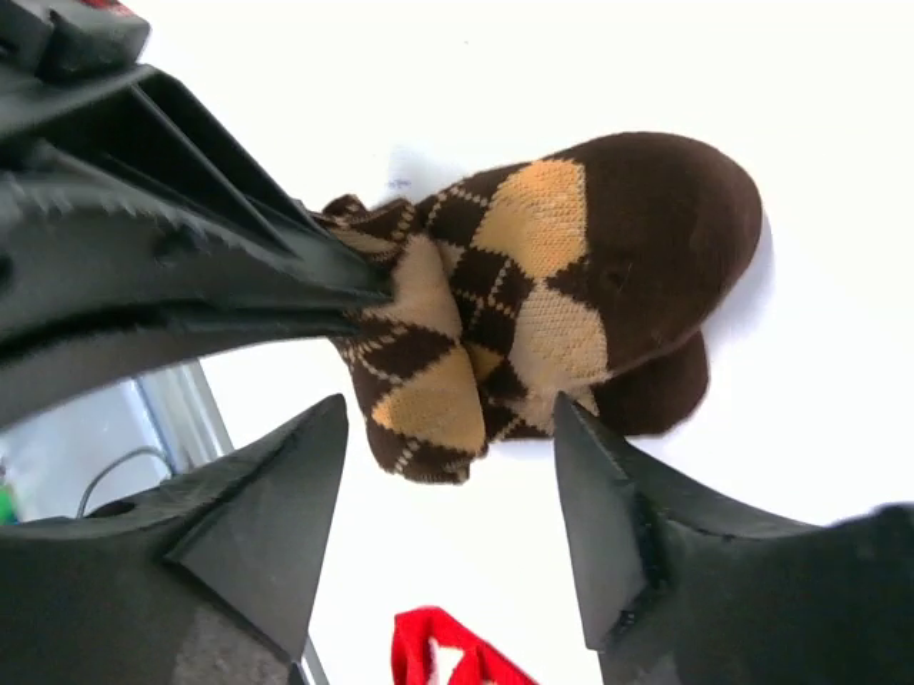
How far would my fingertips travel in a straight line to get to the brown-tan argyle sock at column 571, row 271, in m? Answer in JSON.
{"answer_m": 0.048}
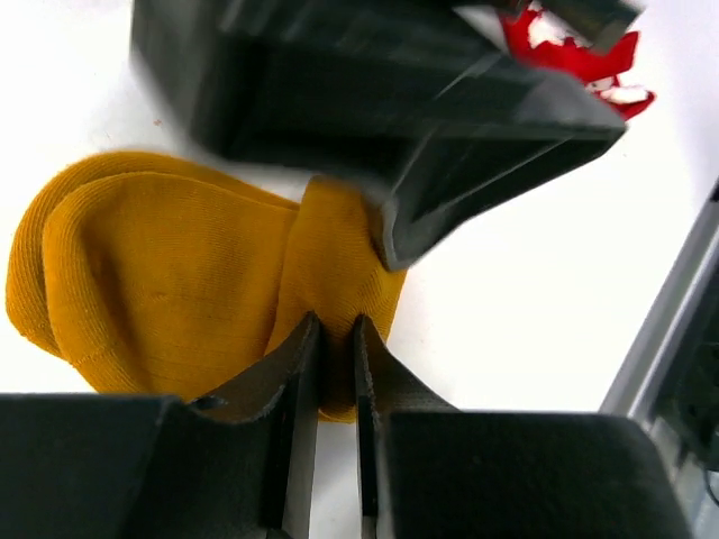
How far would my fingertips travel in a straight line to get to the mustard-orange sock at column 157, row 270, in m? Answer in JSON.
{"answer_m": 0.065}
